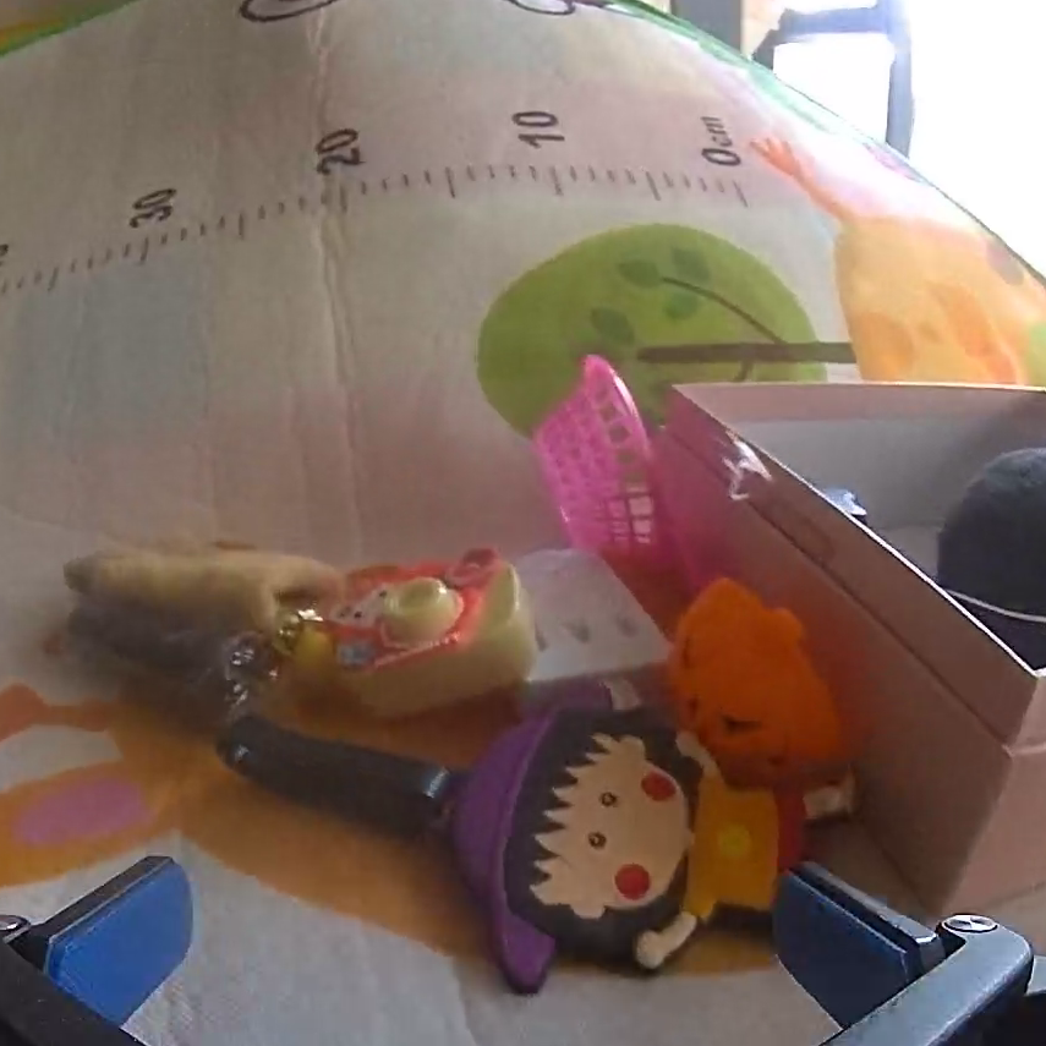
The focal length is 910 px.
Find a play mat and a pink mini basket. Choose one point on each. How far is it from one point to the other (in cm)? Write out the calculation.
Play mat: pixel (108, 327), depth ≈ 38.3 cm
Pink mini basket: pixel (604, 469), depth ≈ 30.9 cm
Difference across the image ≈ 23.3 cm
Depth difference = 38.3 - 30.9 = 7.4 cm
Distance = √(difference across the image² + depth difference²) = √(23.3² + 7.4²) = 24.4 cm
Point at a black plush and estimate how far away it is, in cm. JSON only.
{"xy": [1045, 548], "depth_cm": 24.8}
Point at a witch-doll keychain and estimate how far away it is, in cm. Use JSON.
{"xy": [611, 831], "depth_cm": 20.5}
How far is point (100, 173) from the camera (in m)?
0.433
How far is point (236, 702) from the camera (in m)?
0.250
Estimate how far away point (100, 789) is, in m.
0.234
